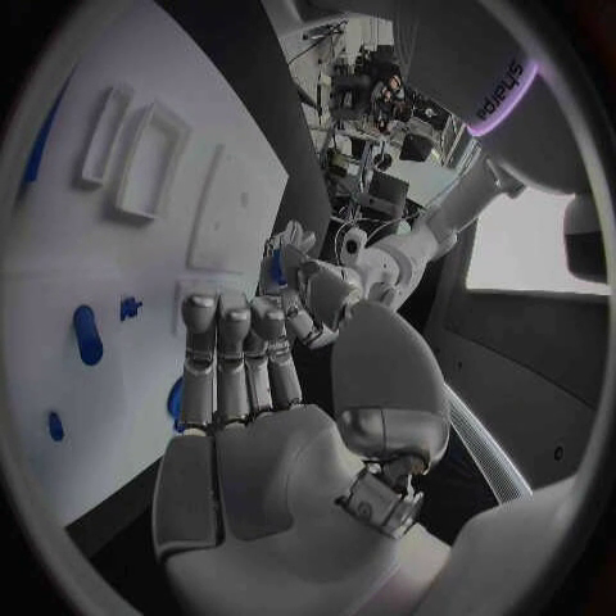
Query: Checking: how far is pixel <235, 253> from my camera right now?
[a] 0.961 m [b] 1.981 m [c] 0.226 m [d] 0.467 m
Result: c
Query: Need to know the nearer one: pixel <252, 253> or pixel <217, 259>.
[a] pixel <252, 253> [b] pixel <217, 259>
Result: b
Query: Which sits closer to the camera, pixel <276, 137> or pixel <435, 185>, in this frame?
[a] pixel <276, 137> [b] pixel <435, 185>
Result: a
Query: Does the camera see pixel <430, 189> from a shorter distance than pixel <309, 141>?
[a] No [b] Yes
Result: a
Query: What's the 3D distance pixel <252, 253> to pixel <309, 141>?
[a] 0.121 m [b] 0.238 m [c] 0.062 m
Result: b
